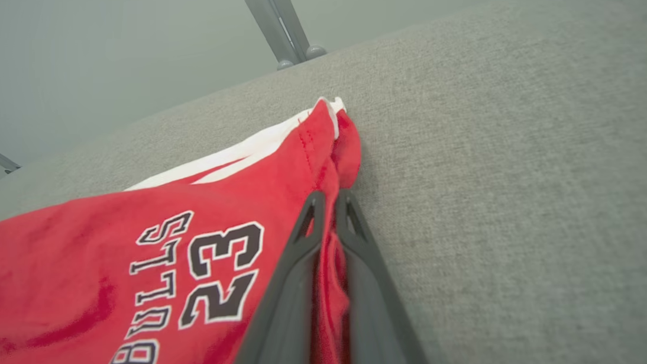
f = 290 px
Prompt: Given the spot at (315,84) and the spot at (514,119), return the one closer to the camera.
Response: The spot at (514,119)

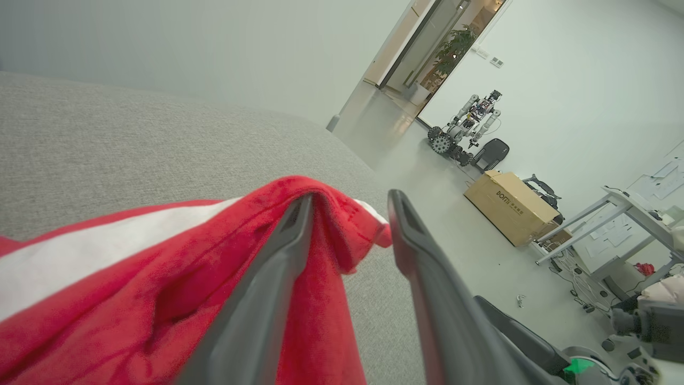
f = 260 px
Prompt: Given the spot at (341,17) and the spot at (575,84), return the one closer to the camera.
Response: The spot at (341,17)

